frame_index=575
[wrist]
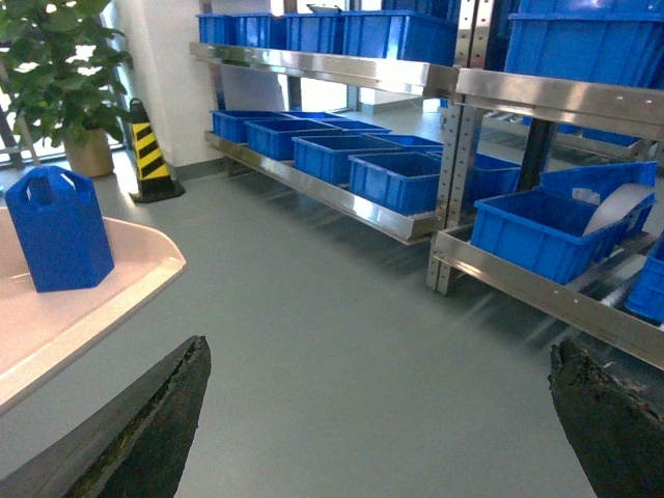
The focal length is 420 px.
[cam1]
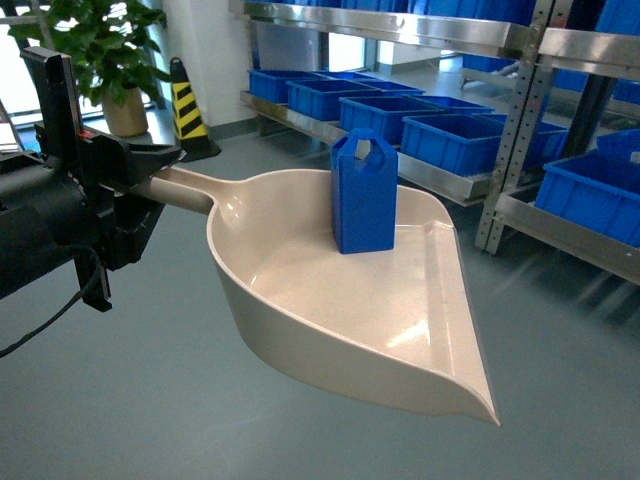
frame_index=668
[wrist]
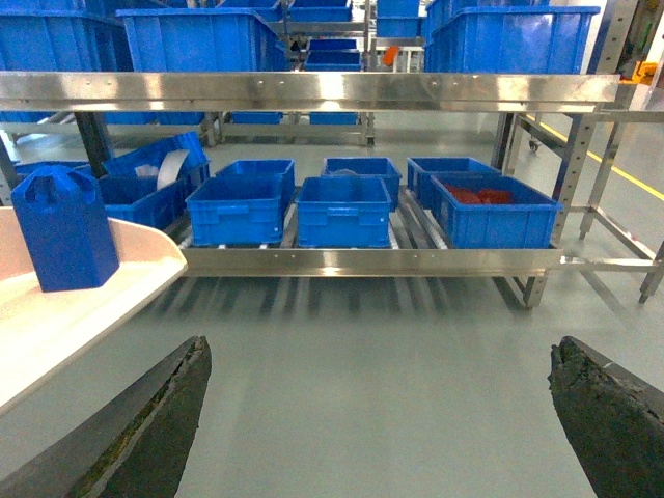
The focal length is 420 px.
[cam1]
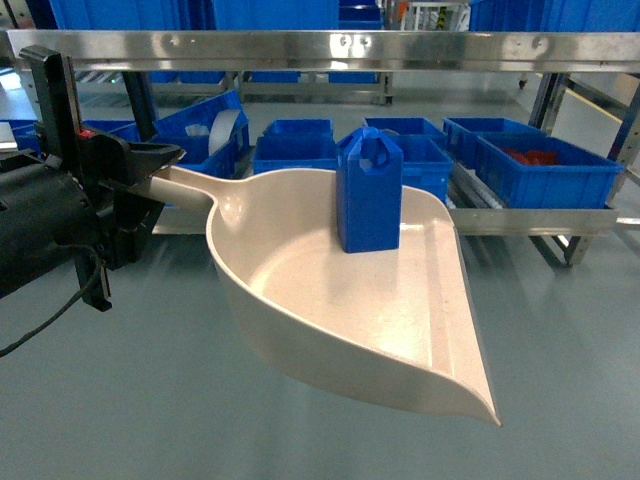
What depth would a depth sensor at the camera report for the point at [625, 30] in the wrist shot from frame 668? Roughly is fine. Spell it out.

One hundred nineteen centimetres

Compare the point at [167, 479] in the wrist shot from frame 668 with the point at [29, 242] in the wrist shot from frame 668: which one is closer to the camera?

The point at [167, 479] in the wrist shot from frame 668

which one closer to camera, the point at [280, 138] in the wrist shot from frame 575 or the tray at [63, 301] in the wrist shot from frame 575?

The tray at [63, 301] in the wrist shot from frame 575

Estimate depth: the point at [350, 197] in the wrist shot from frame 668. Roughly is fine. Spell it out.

One hundred seventy-four centimetres

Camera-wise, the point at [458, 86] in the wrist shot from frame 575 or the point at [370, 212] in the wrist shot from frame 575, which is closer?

The point at [458, 86] in the wrist shot from frame 575

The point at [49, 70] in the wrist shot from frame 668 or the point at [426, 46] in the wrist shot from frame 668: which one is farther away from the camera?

The point at [426, 46] in the wrist shot from frame 668

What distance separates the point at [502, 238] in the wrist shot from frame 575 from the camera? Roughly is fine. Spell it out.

One hundred thirty-five centimetres

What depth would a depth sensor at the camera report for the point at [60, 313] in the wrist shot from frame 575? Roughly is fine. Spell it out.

Twenty-eight centimetres

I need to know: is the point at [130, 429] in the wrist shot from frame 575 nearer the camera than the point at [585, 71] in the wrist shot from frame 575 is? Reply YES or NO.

YES

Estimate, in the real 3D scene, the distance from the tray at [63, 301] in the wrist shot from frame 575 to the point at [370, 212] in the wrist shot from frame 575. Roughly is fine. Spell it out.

One hundred fifty-one centimetres

